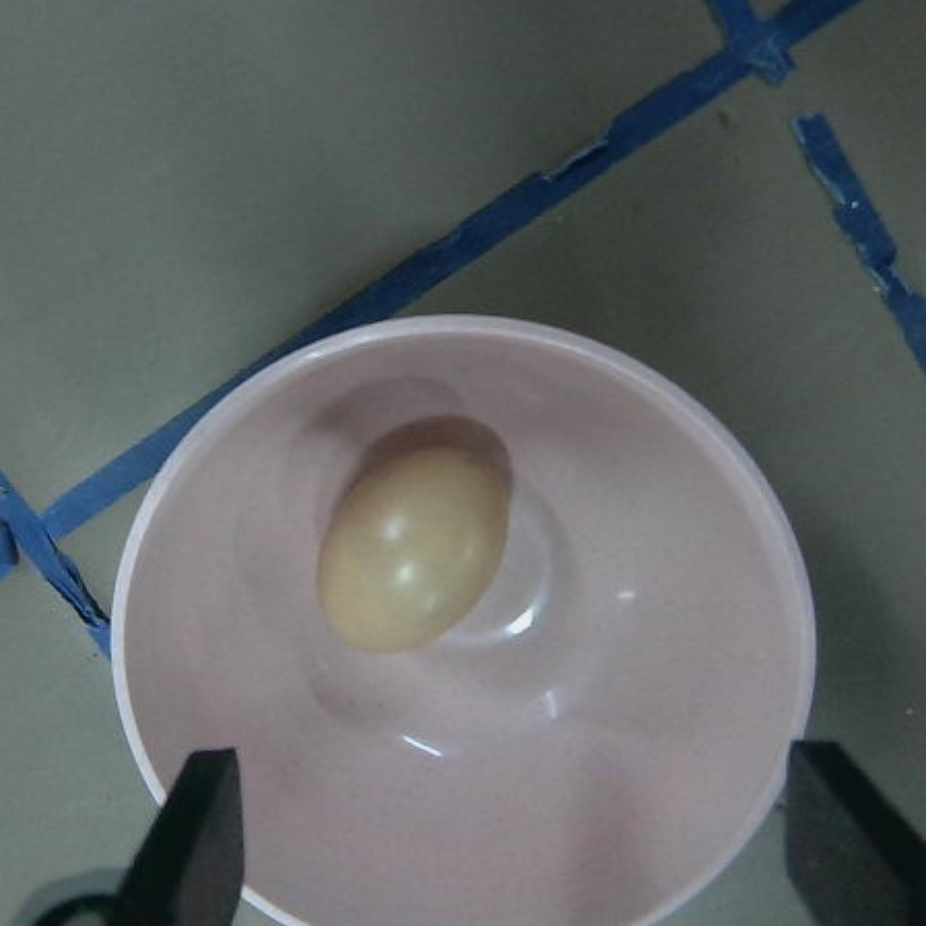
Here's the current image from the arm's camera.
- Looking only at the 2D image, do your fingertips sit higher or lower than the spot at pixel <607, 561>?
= lower
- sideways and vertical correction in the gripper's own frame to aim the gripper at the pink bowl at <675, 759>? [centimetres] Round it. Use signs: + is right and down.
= (5, 3)
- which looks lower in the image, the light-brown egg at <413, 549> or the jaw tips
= the jaw tips
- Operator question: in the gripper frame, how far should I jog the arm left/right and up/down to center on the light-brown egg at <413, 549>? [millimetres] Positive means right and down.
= (-17, -22)
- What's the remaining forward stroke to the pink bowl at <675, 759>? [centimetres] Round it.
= 7
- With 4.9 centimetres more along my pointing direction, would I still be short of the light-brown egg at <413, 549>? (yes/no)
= yes
